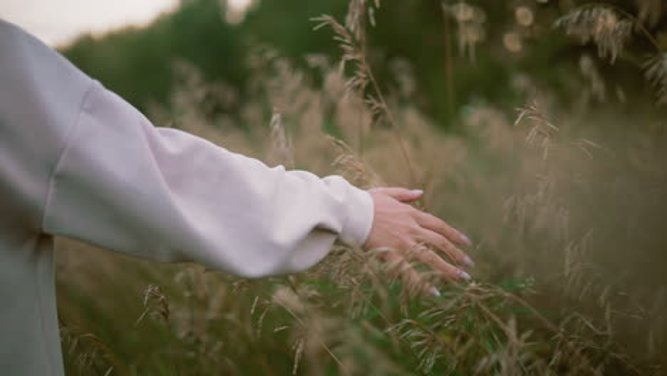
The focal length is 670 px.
<question>Please check if the white sleeve's width goes beyond 28 centimeters.</question>
<answer>No.</answer>
<question>Give me the depth of the white sleeve. [cm]</question>
<answer>86.9 centimeters.</answer>
